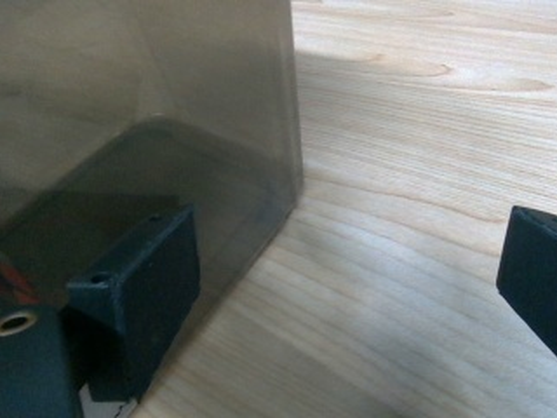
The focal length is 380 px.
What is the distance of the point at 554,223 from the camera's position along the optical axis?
76mm

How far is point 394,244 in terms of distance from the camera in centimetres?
14.5

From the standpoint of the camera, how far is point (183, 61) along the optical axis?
0.094m

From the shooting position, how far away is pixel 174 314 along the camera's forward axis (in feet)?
0.270

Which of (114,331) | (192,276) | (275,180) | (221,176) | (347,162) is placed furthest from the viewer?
(347,162)

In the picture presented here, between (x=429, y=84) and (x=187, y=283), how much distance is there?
0.174 metres

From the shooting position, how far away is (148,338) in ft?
0.237

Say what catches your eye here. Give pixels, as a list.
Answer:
- wall (117, 86)

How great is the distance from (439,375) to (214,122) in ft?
0.337

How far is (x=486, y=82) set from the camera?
192 millimetres

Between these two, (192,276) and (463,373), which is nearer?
(192,276)

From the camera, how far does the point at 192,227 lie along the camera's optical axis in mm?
90

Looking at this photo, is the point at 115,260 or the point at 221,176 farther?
the point at 221,176

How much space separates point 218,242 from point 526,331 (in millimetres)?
103

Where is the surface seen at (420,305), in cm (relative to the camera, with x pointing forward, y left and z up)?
(12.9, -5.0, -3.4)

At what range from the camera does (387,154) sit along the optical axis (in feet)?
0.575

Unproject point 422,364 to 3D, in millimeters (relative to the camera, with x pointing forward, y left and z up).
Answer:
(117, -46, -50)

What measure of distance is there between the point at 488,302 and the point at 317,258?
0.063 metres
